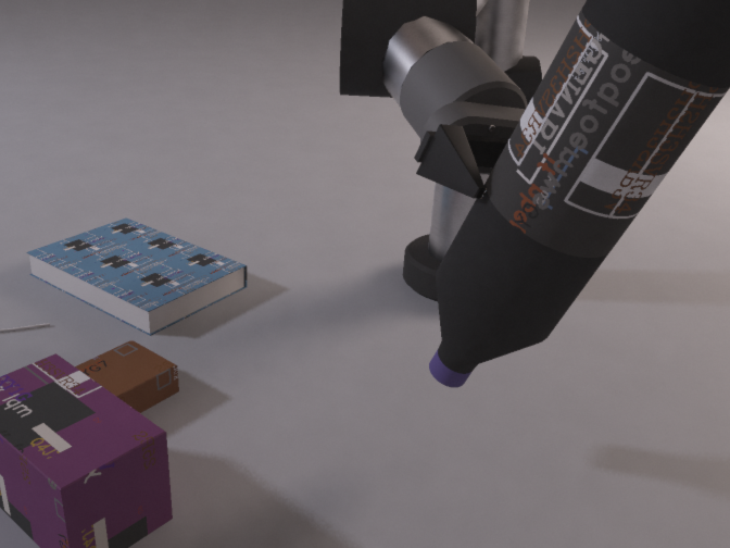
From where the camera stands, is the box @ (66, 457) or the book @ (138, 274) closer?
The box
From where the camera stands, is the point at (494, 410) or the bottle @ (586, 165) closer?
The bottle @ (586, 165)
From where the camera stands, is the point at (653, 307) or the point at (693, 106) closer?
The point at (693, 106)
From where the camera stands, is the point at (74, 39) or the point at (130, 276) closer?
The point at (130, 276)
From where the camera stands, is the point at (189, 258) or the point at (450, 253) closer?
The point at (450, 253)
